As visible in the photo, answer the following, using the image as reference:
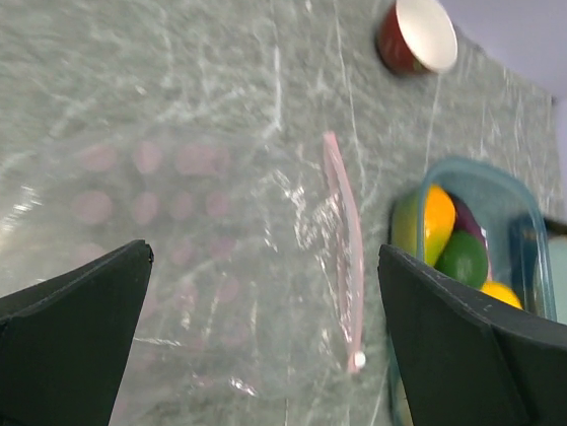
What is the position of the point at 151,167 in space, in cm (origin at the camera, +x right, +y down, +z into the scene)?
(-11.9, -4.1, 35.5)

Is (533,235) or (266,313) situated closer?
(266,313)

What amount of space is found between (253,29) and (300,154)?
0.492 ft

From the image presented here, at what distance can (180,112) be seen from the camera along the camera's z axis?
378 millimetres

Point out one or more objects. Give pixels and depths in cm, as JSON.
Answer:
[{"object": "bag", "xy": [190, 263], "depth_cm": 35.9}]

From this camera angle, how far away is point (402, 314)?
0.120 metres

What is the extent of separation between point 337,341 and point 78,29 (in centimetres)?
39.1

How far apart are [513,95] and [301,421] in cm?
67.3

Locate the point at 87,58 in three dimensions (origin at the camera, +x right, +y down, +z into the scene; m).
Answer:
(-0.172, -0.136, 0.341)

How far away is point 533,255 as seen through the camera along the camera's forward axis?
1.849 ft

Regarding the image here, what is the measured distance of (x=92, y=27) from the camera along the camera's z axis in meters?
0.347

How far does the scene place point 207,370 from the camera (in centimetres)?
35.1

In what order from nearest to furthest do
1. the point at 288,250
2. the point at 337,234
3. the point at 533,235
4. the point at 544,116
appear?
the point at 288,250 < the point at 337,234 < the point at 533,235 < the point at 544,116

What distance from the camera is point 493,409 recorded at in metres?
0.069

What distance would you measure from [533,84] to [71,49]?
809 mm

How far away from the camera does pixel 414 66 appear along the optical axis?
50.4 centimetres

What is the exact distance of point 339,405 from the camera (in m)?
0.415

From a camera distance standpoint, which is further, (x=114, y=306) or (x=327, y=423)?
(x=327, y=423)
